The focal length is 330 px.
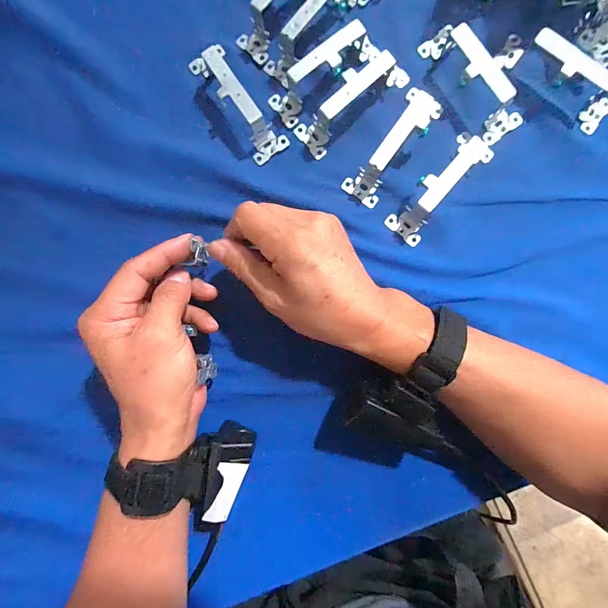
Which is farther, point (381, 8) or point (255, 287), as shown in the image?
point (381, 8)

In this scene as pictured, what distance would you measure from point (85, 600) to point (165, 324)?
198 millimetres

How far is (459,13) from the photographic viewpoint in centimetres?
29.0

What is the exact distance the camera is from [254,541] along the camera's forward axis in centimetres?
28.1

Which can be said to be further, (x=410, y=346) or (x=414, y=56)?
(x=414, y=56)

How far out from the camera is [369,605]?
31.2cm

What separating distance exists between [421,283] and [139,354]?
0.22m

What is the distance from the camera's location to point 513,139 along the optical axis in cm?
28.8

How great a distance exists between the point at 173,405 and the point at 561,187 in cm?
35.8

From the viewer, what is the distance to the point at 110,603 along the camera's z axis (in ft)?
0.73

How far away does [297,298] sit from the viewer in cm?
21.5

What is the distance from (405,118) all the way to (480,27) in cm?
12.2

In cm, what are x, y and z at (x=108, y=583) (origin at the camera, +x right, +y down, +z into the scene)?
(-13.3, 18.9, 22.0)

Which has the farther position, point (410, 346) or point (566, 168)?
point (566, 168)

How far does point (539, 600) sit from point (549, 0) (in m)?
1.27

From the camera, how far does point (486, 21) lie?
0.29 meters

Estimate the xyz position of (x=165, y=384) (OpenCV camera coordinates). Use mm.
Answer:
(-89, 51, 211)

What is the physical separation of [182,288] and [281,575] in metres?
0.26

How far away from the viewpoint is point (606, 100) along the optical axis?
0.941 feet

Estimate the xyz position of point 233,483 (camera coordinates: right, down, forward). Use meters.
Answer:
(-0.052, 0.133, 0.242)

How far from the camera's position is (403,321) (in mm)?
228
